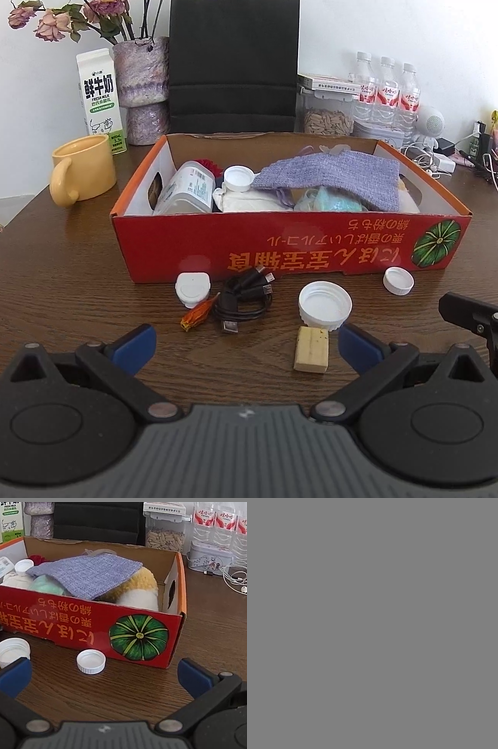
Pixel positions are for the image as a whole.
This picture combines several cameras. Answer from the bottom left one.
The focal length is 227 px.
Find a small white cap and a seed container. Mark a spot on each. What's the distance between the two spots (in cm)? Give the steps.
Small white cap: pixel (90, 661), depth ≈ 22.9 cm
Seed container: pixel (164, 527), depth ≈ 51.6 cm
Offset in the image plane ≈ 29.7 cm
Depth offset = 51.6 − 22.9 = 28.7 cm
Straight-line distance = √(offset in the image plane² + depth offset²) = √(29.7² + 28.7²) = 41.3 cm
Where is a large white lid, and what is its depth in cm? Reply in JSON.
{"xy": [11, 651], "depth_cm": 22.8}
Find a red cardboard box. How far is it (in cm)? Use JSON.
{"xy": [56, 618], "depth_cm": 23.4}
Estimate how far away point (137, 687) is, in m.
0.211
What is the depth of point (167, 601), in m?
0.314
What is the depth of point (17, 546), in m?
0.436
